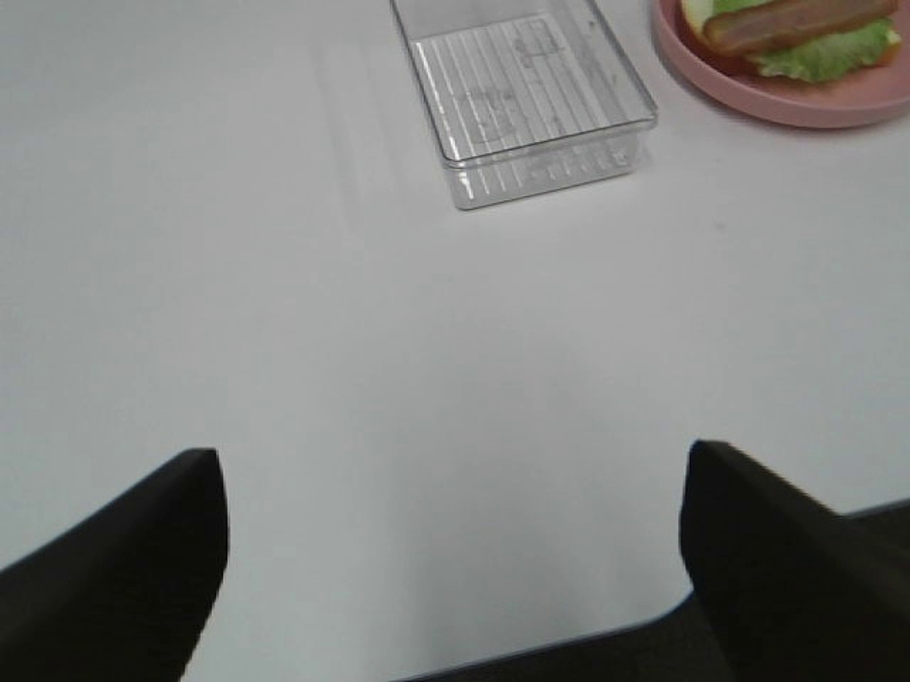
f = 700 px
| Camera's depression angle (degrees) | 60 |
